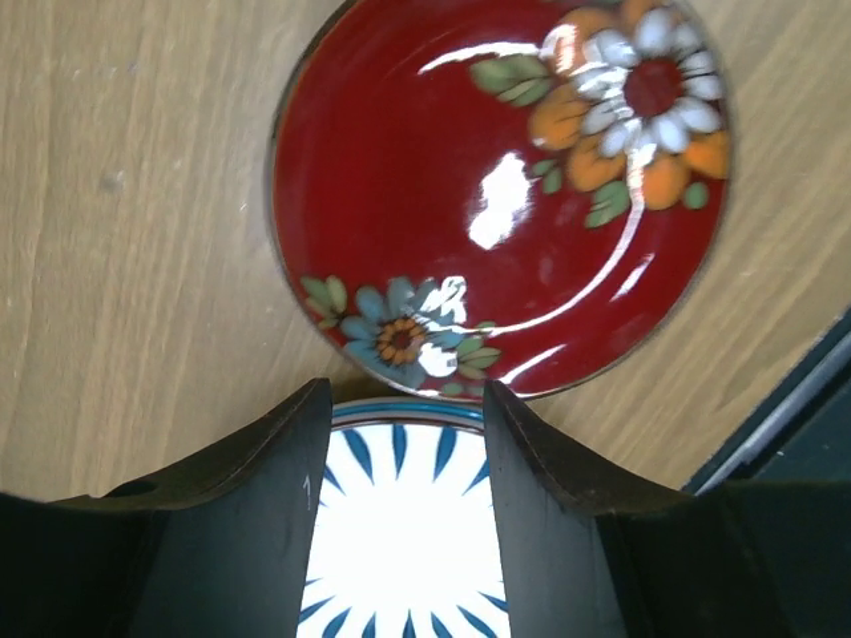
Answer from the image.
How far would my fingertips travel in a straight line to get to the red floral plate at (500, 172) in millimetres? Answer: 86 millimetres from the fingertips.
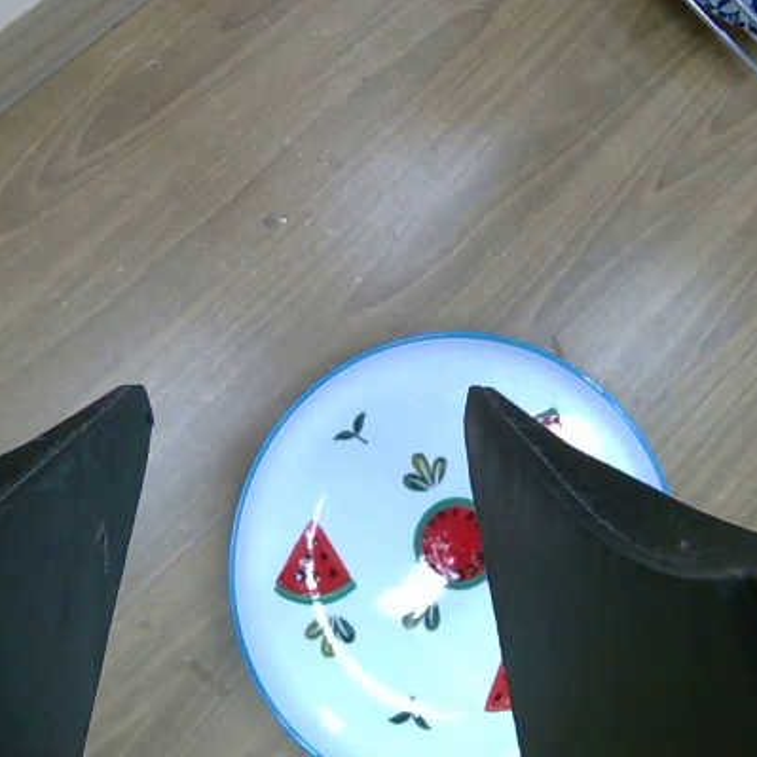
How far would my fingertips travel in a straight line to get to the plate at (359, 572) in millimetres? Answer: 213 millimetres from the fingertips.
